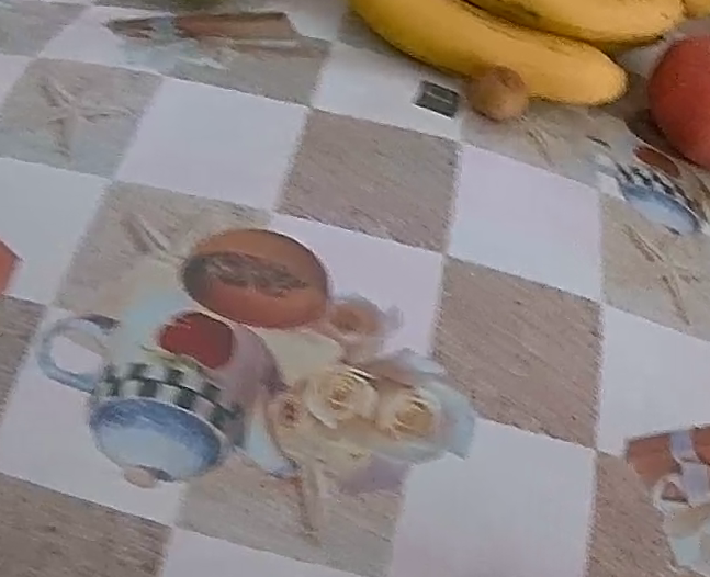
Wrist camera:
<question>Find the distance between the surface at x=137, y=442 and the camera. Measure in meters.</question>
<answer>0.199 meters</answer>
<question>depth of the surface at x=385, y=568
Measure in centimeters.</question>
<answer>19.0 centimeters</answer>
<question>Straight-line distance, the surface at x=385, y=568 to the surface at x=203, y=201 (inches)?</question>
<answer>5.9 inches</answer>
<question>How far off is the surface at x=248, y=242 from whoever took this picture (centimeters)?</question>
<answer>24.6 centimeters</answer>
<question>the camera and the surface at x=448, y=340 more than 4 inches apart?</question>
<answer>Yes</answer>
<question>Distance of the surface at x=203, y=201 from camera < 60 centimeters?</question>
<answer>Yes</answer>
